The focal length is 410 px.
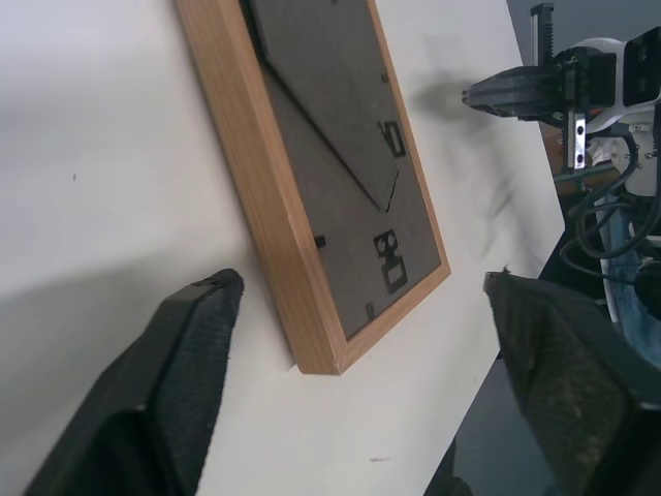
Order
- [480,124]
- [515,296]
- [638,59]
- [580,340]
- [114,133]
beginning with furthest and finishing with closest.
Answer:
[480,124], [638,59], [114,133], [515,296], [580,340]

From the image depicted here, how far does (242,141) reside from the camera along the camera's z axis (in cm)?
14.1

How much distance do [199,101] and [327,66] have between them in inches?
2.20

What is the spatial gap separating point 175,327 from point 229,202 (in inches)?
3.45

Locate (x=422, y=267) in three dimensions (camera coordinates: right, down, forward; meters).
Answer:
(0.048, 0.009, 0.212)

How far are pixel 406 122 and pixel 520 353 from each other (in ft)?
0.54

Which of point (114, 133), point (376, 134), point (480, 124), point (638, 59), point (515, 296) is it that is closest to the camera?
point (515, 296)

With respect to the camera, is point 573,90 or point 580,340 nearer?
point 580,340

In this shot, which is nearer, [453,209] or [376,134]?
[376,134]

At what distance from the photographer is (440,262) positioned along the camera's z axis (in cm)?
22.7

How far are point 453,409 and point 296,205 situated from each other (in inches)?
7.41

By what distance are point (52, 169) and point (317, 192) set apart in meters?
0.08

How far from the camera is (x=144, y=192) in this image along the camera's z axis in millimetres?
125

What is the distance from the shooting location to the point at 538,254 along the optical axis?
0.47 metres

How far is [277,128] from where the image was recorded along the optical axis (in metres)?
0.14

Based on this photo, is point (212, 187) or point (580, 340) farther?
point (212, 187)

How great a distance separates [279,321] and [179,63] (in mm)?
103

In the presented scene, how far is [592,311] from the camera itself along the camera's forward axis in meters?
0.07

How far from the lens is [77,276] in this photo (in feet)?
0.34

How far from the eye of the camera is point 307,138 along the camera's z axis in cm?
15.3

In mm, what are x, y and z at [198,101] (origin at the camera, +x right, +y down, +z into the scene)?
(-48, -54, 148)

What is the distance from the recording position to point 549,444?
0.241ft

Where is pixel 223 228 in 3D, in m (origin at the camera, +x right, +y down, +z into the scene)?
(-0.039, -0.008, 0.147)
